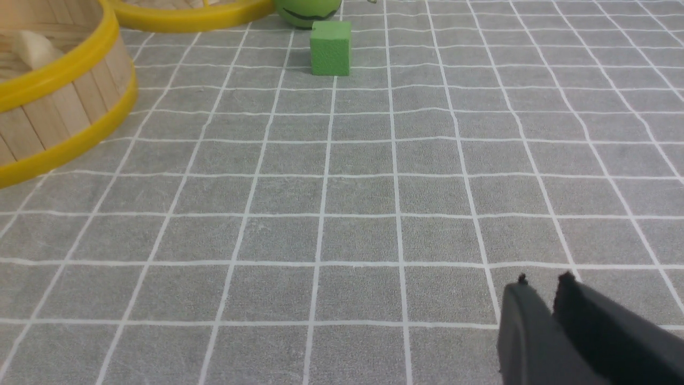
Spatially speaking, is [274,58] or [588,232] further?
[274,58]

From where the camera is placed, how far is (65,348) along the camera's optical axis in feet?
0.81

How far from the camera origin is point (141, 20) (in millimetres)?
522

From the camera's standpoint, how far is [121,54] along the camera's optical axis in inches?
15.64

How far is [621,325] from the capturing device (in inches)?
3.51

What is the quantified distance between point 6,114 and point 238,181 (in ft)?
0.50

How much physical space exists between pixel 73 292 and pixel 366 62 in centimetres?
31.5

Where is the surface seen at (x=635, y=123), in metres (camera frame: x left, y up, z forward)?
(-0.221, 0.061, 0.381)

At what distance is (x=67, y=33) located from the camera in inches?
17.56

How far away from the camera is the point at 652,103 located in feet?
1.32

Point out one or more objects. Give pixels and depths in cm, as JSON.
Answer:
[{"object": "steamer", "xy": [54, 123], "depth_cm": 34.1}]

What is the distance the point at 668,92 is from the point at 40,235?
49.0 cm

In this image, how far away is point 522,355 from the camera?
8.3cm

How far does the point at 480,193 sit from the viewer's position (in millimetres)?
326

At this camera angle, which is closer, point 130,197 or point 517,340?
point 517,340

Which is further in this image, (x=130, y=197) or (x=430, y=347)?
(x=130, y=197)

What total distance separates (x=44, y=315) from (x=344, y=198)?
18.3 cm

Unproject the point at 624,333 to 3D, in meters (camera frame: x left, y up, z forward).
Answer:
(-0.048, -0.024, 0.087)
